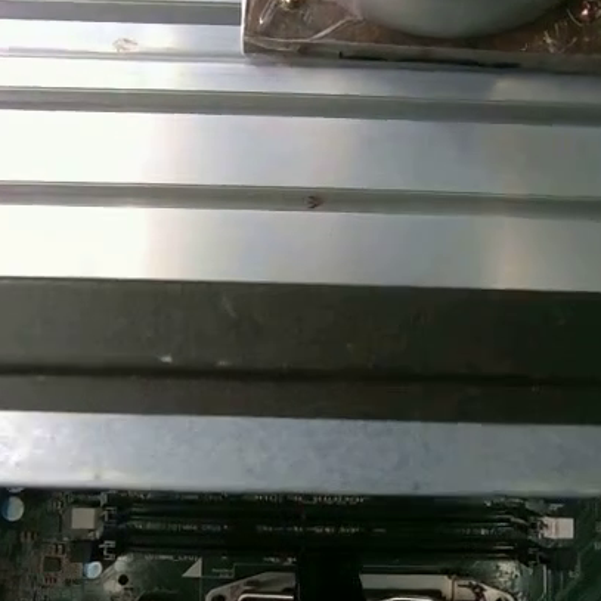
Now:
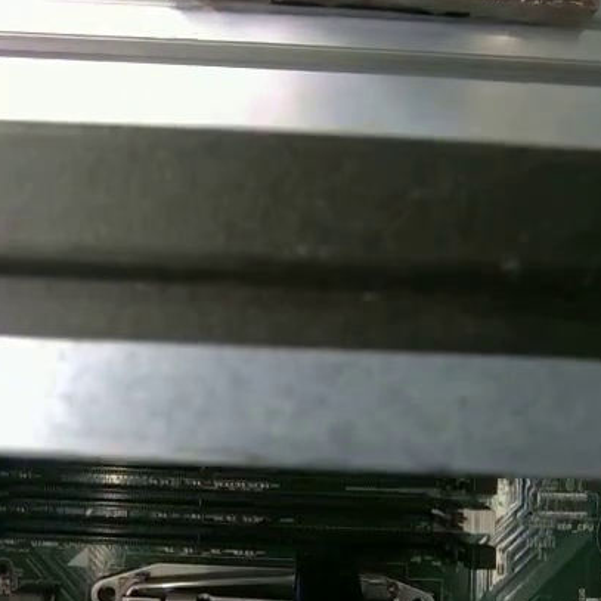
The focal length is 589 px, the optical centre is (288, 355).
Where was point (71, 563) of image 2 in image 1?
[186, 574]
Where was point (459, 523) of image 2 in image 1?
[540, 530]
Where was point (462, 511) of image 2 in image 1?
[542, 519]
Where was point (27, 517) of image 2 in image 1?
[145, 533]
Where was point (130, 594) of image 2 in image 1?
out of view
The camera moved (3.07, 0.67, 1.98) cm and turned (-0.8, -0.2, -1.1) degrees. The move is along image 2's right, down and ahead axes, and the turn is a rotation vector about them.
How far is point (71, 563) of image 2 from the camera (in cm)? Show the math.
In image 1: (186, 574)
Lens distortion: small
Without the rotation = (186, 574) rotated by (0.8, 0.2, 1.1) degrees = (185, 563)
Shift in x = 185 - 71 = 114 px
Pixels from centre = 185 - 288 = -103 px
Depth = (focal length * move right - pixels from centre * move ahead) / shift = (589 * 3.07 - (-103) * 1.98) / 114 = (1808.23 - (-203.94)) / 114 = 2012.17 / 114 = 17.7 cm
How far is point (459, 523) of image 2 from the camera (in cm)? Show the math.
In image 1: (540, 530)
Lens distortion: small
Without the rotation = (540, 530) rotated by (0.8, 0.2, 1.1) degrees = (538, 526)
Shift in x = 538 - 459 = 79 px
Pixels from centre = 538 - 288 = 250 px
Depth = (focal length * move right - pixels from centre * move ahead) / shift = (589 * 3.07 - 250 * 1.98) / 79 = (1808.23 - 495) / 79 = 1313.23 / 79 = 16.6 cm
